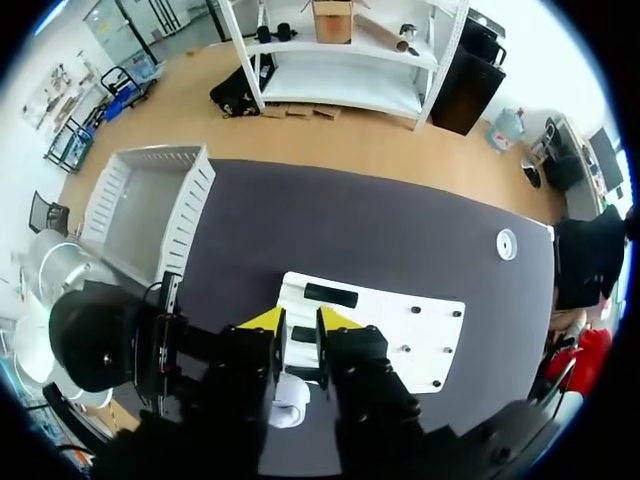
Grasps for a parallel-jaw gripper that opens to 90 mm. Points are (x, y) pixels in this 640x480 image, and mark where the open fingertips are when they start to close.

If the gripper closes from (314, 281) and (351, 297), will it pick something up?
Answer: No

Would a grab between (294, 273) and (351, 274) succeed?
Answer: No

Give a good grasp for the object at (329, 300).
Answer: [[326, 310], [333, 279]]

